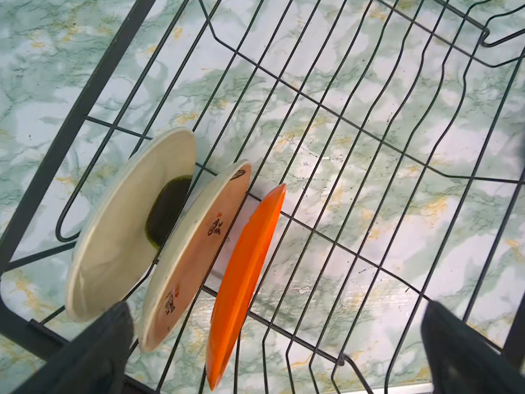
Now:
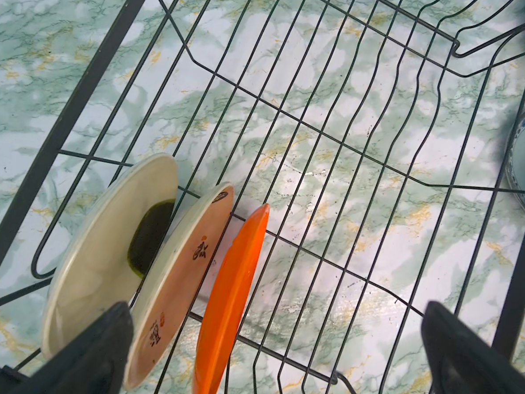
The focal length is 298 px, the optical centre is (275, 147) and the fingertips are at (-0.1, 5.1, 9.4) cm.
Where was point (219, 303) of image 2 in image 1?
[234, 279]
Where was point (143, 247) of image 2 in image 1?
[160, 219]
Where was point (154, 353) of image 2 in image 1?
[169, 321]
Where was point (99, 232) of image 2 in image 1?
[119, 204]
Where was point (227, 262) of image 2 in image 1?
[242, 240]
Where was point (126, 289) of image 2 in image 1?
[143, 259]
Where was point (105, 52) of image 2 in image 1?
[130, 26]
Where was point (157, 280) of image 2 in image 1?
[173, 254]
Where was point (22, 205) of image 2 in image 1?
[47, 174]
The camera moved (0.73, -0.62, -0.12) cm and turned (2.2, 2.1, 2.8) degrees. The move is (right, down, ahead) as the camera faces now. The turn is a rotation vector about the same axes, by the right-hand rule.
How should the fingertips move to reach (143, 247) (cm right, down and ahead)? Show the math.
Match in image 1: (160, 219)
Lens distortion: small
Corrected for the turn = (160, 219) rotated by (-2.2, -2.1, -2.8) degrees = (150, 238)
Parallax in y = 238 - 247 = -9 px, too small to triangulate
Estimated depth ≈ 28.5 cm
Right of the camera ≈ -12.7 cm
Down from the camera ≈ 9.0 cm
From the fingertips = (right, down, depth) - fingertips = (-12.7, 9.0, 28.5) - (-0.1, 5.1, 9.4) = (-12.6, 3.9, 19.1) cm
Is that point where the fingertips would close? no
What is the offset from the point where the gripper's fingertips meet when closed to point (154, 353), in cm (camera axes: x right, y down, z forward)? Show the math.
Match in image 1: (169, 321)
Lens distortion: small
Corrected for the turn = (169, 321) rotated by (-2.2, -2.1, -2.8) degrees = (163, 345)
Parallax in x = 163 - 154 = 9 px, too small to triangulate
Estimated depth ≈ 24.0 cm
Right of the camera ≈ -9.8 cm
Down from the camera ≈ 15.6 cm
From the fingertips = (right, down, depth) - fingertips = (-9.8, 15.6, 24.0) - (-0.1, 5.1, 9.4) = (-9.7, 10.5, 14.6) cm
Is that point where the fingertips would close? no
